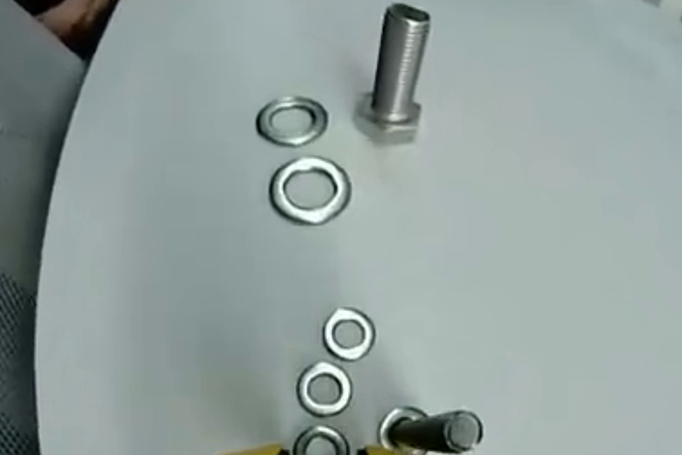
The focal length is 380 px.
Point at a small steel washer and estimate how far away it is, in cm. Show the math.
Pixel: (345, 315)
Opposite edges: (337, 357), (360, 311)
Span in pixels = √((360 − 337)² + (357 − 311)²) = 51 px
True span ≈ 1.9 cm
Distance from the camera = focal length × true span / span in pixels = 380 × 1.9 / 51 = 14.2 cm
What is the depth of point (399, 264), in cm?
15.1
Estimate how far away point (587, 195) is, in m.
0.166
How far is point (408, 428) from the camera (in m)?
0.098
